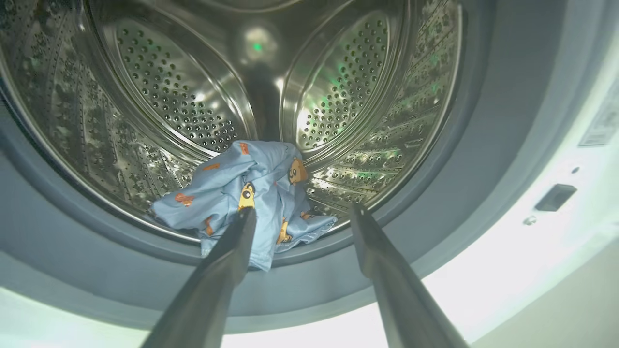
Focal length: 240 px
the surface at (407, 249) depth ... 17.7 centimetres.
distance the surface at (407, 224) to the surface at (467, 153) ... 7.0 centimetres.
the surface at (395, 223) observed depth ... 19.4 centimetres.
the surface at (336, 325) depth (from camera) ... 21.2 centimetres.
